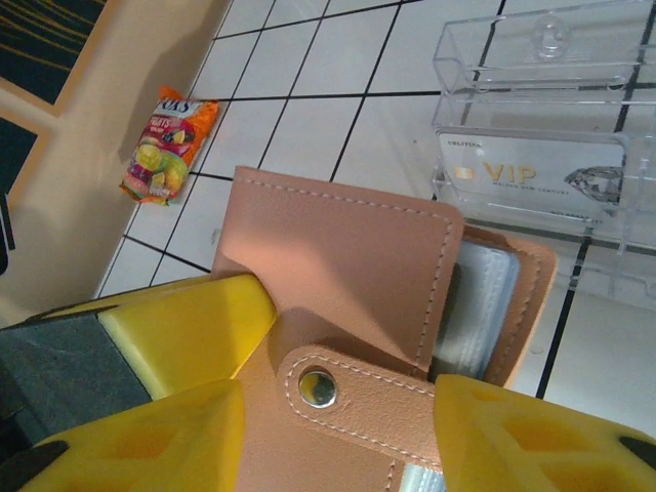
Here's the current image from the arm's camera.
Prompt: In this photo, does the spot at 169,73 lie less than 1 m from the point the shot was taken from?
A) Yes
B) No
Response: A

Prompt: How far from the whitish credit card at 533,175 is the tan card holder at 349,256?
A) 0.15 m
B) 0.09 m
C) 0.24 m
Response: A

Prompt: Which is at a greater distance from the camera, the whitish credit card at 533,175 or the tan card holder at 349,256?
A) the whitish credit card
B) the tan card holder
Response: A

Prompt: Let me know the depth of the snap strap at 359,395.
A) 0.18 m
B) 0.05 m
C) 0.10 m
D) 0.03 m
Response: C

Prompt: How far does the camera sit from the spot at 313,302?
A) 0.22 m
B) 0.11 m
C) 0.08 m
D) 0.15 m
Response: B

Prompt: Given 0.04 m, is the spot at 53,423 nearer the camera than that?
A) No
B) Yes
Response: A

